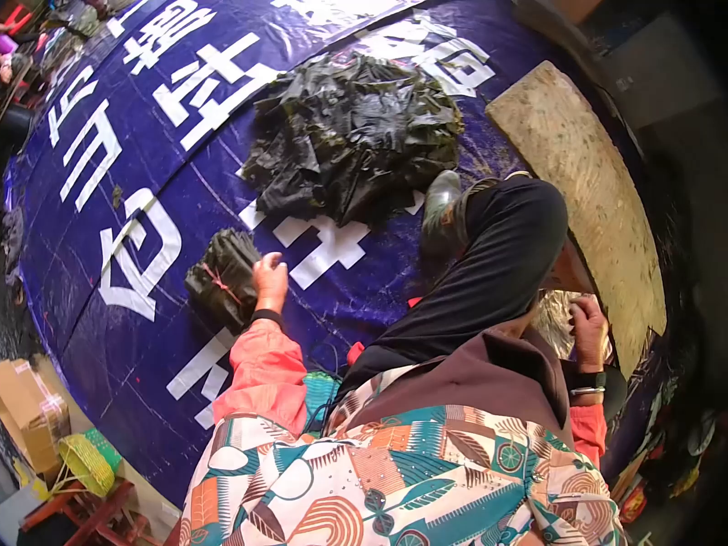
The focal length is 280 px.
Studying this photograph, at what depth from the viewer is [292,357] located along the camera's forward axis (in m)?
0.402

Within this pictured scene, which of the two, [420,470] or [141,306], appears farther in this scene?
[141,306]

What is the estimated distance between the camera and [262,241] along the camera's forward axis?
719 millimetres

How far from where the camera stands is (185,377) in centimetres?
71.1

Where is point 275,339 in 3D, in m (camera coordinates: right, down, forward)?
(-0.138, 0.106, 0.418)

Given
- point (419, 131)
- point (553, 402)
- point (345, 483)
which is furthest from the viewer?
point (419, 131)

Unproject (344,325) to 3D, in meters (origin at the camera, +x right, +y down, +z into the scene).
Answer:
(-0.051, 0.141, 0.741)

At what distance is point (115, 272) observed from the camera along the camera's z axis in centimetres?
67.3

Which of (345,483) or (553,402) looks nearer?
(345,483)

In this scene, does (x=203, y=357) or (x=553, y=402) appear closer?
(x=553, y=402)

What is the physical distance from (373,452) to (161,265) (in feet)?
2.735

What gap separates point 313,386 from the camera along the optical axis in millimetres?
654

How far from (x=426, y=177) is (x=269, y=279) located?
0.488 meters

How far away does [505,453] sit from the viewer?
0.511 ft

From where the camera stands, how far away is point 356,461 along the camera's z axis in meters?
0.147

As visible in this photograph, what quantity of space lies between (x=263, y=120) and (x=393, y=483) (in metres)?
0.866

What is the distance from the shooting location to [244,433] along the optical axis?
0.659ft

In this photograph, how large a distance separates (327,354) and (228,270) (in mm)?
345

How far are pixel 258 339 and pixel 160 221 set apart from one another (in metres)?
0.597

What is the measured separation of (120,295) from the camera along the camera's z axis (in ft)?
2.225

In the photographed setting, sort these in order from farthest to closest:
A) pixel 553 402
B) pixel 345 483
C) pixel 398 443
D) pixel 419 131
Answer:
pixel 419 131, pixel 553 402, pixel 398 443, pixel 345 483

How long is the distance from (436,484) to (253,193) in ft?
2.510

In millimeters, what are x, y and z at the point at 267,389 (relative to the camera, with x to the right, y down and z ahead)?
(-112, 140, 297)
